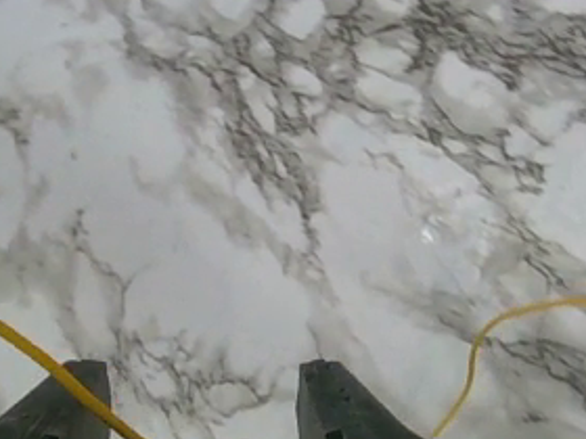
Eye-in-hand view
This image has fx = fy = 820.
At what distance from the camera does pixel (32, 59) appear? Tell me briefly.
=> Approximately 0.461 m.
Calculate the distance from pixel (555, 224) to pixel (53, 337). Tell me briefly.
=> Around 0.242 m, point to point.
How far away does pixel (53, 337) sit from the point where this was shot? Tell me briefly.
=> Roughly 0.398 m.
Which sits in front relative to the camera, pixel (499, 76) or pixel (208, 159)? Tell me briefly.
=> Pixel (499, 76).
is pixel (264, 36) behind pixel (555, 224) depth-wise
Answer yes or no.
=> Yes.
